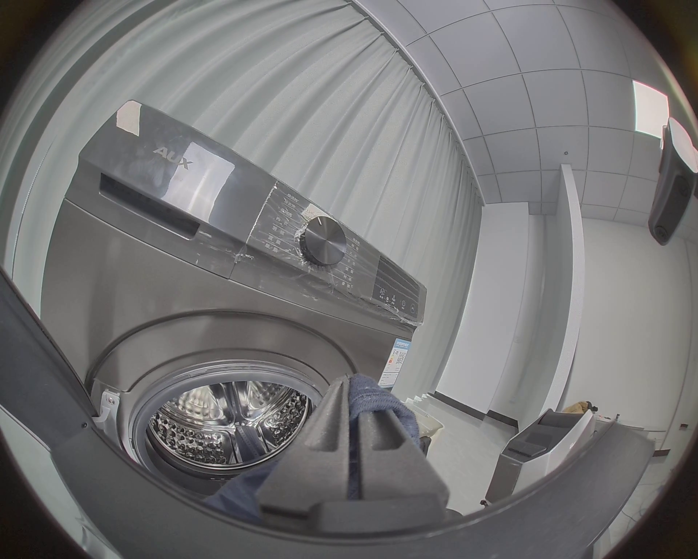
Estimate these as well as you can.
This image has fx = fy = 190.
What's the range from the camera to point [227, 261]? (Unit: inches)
6.6

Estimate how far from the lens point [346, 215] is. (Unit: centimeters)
94.4

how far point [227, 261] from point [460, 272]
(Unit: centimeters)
232.2

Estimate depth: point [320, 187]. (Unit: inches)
32.6

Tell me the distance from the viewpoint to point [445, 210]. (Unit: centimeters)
164.3

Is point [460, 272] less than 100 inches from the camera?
yes

